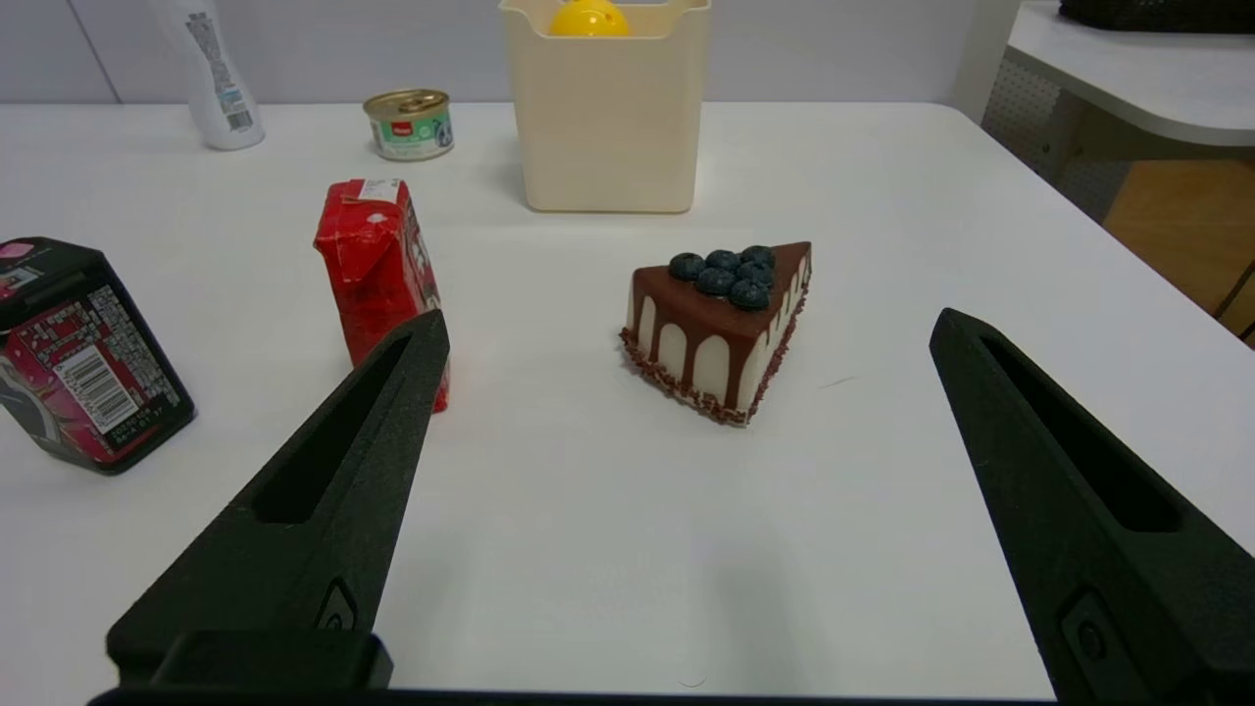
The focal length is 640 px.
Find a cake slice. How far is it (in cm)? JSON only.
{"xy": [722, 328], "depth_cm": 24.6}
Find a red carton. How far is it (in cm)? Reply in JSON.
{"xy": [376, 266], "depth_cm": 22.6}
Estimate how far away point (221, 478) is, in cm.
24.9
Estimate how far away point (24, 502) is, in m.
0.239
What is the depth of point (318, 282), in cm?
36.2
